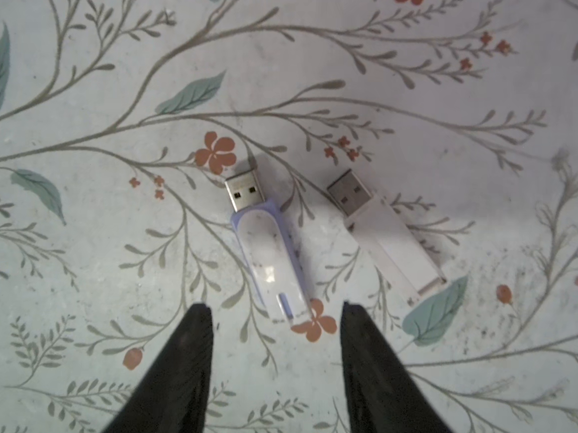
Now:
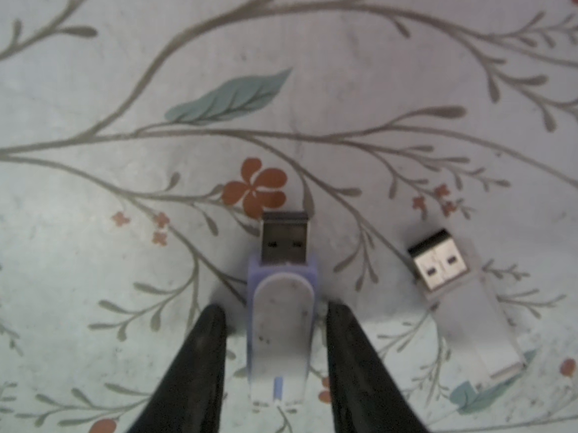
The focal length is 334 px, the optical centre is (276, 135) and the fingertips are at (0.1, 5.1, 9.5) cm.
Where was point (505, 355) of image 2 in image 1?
[424, 271]
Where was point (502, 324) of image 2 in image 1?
[415, 243]
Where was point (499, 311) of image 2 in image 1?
[413, 235]
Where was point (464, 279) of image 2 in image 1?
[369, 204]
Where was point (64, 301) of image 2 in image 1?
[103, 246]
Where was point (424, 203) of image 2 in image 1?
[333, 152]
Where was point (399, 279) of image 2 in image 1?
[330, 215]
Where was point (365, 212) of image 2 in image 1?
[293, 163]
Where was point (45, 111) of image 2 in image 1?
[89, 116]
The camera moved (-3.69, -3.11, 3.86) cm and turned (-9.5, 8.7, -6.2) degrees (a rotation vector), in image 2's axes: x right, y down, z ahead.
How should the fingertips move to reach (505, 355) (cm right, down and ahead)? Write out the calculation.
In image 1: (424, 271)
Lens distortion: small
With the camera's turn undone = (424, 271) rotated by (9.5, -8.7, 6.2) degrees = (350, 216)
Disparity in x = 350 - 505 = -155 px
Pixels from centre = 350 - 276 = 74 px
Depth = (focal length × move right - pixels from centre × move ahead) / disparity = (334 × (-3.69) - 74 × 3.86) / (-155) = (-1232.46 - 285.64) / (-155) = -1518.1 / (-155) = 9.8 cm
Right of the camera ≈ 6.8 cm
Down from the camera ≈ 6.0 cm
Offset = (right, down, depth) - fingertips = (6.8, 6.0, 9.8) - (0.1, 5.1, 9.5) = (6.7, 0.9, 0.3) cm
If I closed now, would that point be between the fingertips? no
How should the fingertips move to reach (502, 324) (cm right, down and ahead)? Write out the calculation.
In image 1: (415, 243)
Lens distortion: small
With the camera's turn undone = (415, 243) rotated by (9.5, -8.7, 6.2) degrees = (346, 191)
Disparity in x = 346 - 502 = -156 px
Pixels from centre = 346 - 276 = 70 px
Depth = (focal length × move right - pixels from centre × move ahead) / disparity = (334 × (-3.69) - 70 × 3.86) / (-156) = (-1232.46 - 270.2) / (-156) = -1502.66 / (-156) = 9.6 cm
Right of the camera ≈ 6.5 cm
Down from the camera ≈ 5.1 cm
Offset = (right, down, depth) - fingertips = (6.5, 5.1, 9.6) - (0.1, 5.1, 9.5) = (6.4, 0.0, 0.1) cm
If I closed now, would that point be between the fingertips? no
